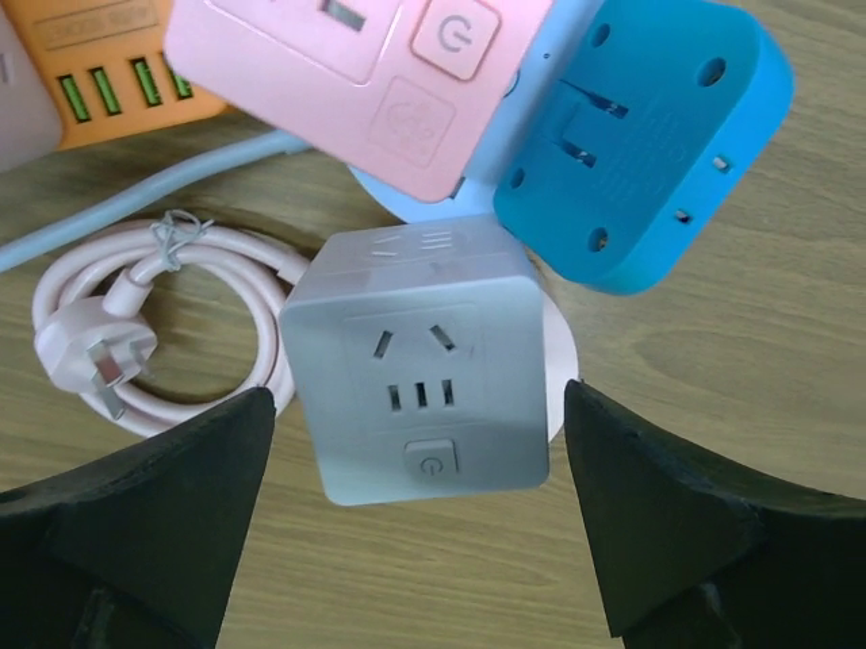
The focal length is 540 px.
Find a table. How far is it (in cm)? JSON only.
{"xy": [716, 406], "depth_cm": 24.0}
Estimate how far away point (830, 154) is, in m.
0.193
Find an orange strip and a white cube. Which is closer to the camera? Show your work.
Orange strip: at (122, 95), depth ≈ 15.0 cm
White cube: at (422, 367), depth ≈ 12.6 cm
Comparison: 12.6 < 15.0
Closer: white cube
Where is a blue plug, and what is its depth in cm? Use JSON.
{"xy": [636, 149], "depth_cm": 12.1}
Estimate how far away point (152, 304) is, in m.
0.212
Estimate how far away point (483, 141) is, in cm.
15.7
